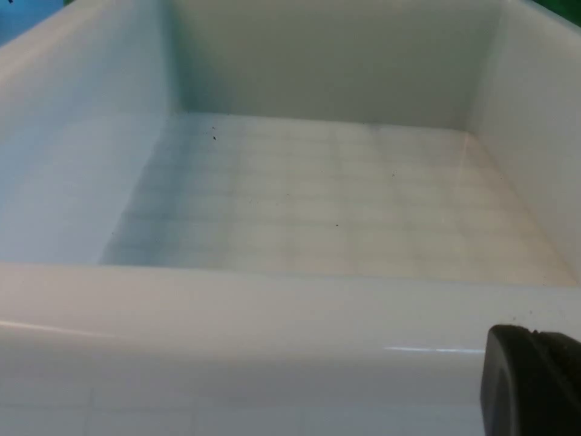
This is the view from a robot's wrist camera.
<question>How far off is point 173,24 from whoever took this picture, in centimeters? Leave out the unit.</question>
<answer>55</answer>
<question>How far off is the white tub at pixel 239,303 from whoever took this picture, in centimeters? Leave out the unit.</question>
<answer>14</answer>
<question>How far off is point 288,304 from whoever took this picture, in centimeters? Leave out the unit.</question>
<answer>14</answer>
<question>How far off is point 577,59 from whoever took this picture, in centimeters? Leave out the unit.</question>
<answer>40</answer>
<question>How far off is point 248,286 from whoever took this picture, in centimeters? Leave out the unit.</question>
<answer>14</answer>
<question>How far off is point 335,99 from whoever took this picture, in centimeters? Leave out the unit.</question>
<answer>58</answer>
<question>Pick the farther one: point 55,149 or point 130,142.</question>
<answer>point 130,142</answer>
